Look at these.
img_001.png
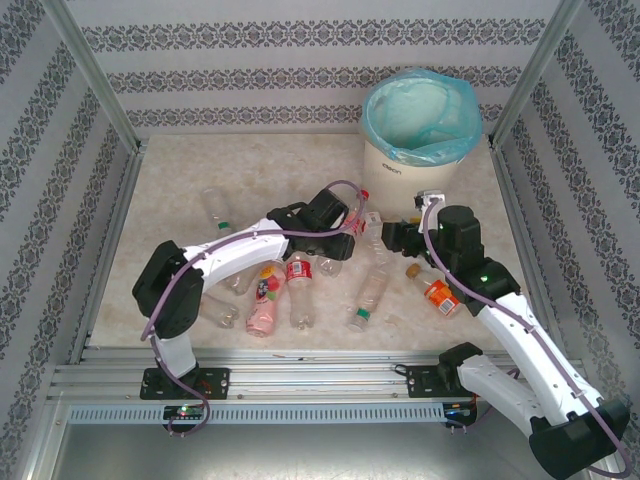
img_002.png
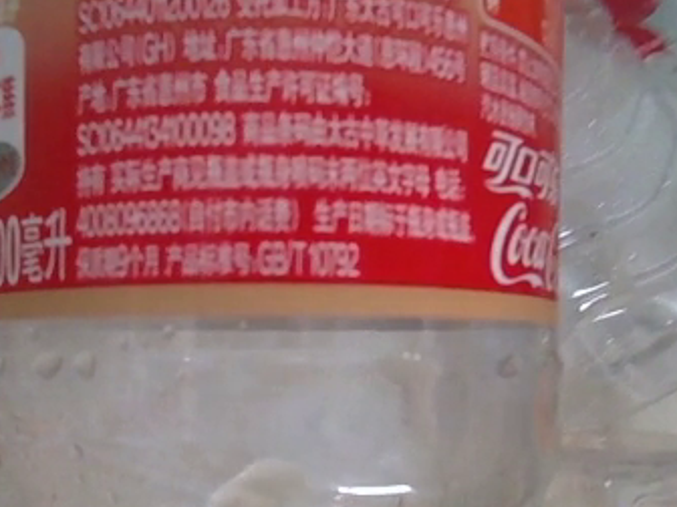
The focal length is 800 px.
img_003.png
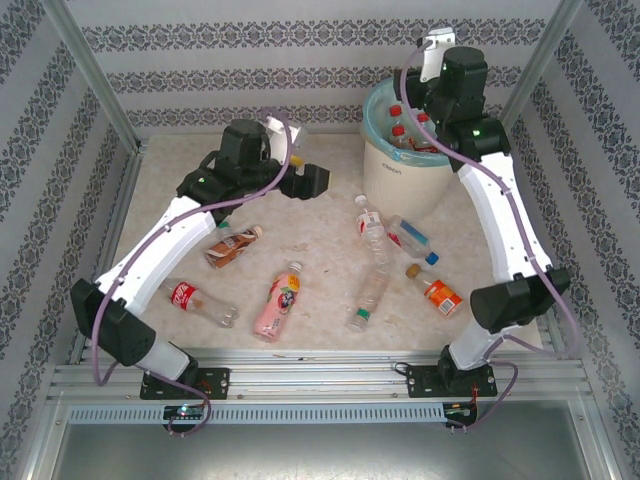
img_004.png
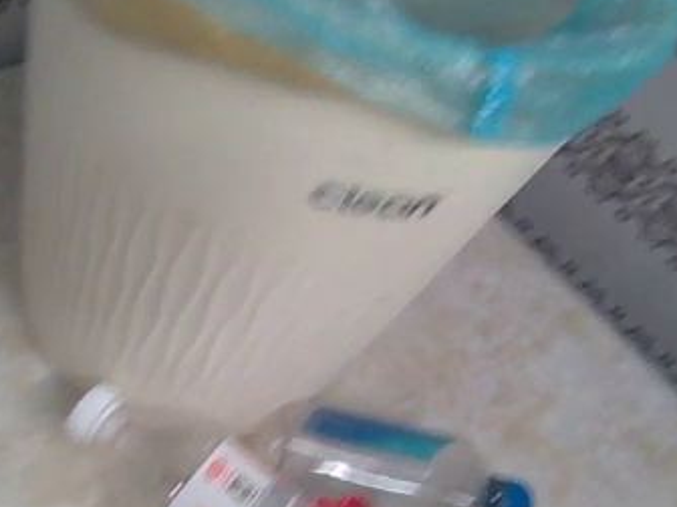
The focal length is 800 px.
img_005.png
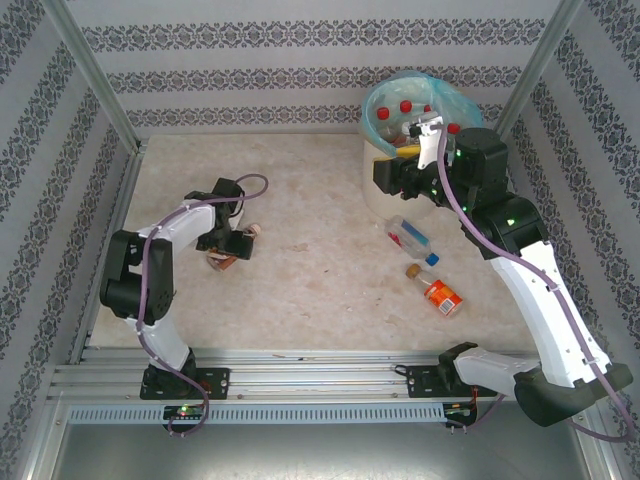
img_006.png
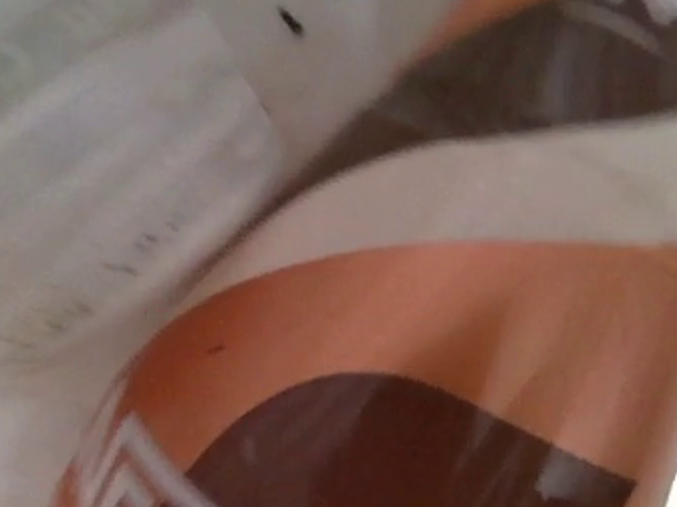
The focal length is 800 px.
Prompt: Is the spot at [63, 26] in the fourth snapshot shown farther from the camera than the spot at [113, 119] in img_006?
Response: Yes.

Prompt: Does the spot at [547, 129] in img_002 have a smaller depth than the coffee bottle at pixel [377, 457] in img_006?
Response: No.

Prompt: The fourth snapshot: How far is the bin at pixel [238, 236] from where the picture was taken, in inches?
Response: 12.3 inches.

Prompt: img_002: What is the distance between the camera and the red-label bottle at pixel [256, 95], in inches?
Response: 2.4 inches.

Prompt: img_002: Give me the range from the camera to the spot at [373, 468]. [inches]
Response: 2.5 inches.

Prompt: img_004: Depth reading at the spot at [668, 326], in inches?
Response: 28.6 inches.

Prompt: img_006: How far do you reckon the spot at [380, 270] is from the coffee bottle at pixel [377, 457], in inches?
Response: 0.6 inches.

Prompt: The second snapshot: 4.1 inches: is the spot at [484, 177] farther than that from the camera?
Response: No.

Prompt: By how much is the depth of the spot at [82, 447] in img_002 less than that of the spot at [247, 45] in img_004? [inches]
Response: 6.9 inches.

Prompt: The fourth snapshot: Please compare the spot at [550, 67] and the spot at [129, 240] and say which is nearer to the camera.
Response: The spot at [550, 67].

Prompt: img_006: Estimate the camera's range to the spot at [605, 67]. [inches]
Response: 2.6 inches.

